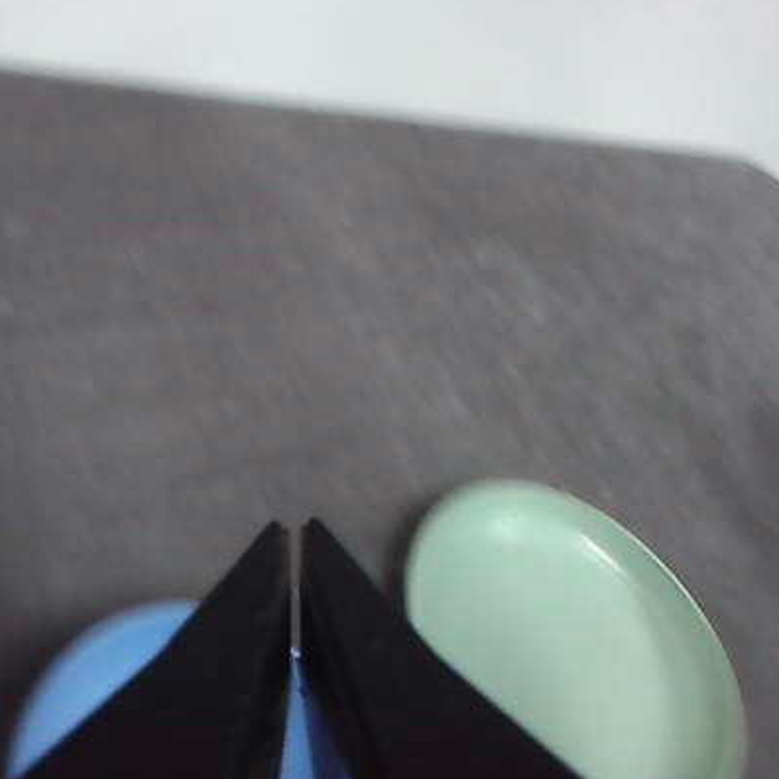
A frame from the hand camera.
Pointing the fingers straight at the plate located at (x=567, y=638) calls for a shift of 153 mm to the right and 269 mm down.
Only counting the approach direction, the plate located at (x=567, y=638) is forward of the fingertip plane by 311 mm.
